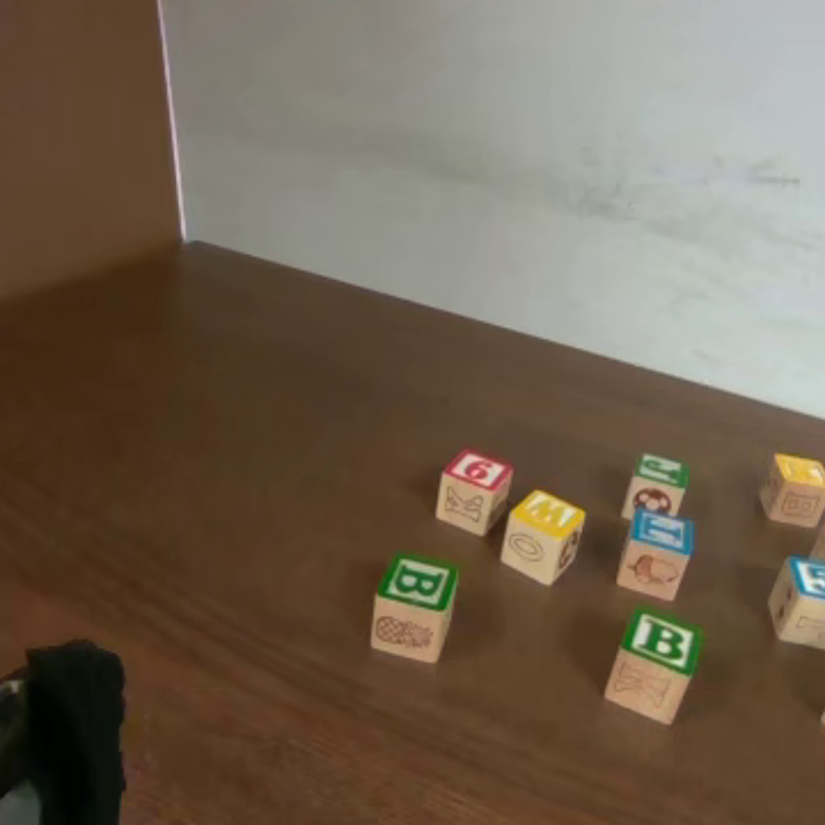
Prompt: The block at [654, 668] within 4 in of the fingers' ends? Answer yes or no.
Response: no

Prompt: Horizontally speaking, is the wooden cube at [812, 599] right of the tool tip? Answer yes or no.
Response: yes

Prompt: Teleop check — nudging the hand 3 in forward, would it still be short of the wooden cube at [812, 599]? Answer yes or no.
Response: yes

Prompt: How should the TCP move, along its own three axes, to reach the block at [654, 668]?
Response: 2.6 in to the right; 5.9 in down; 6.0 in forward

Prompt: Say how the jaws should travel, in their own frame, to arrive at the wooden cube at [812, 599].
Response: 6.0 in to the right; 6.3 in down; 8.1 in forward

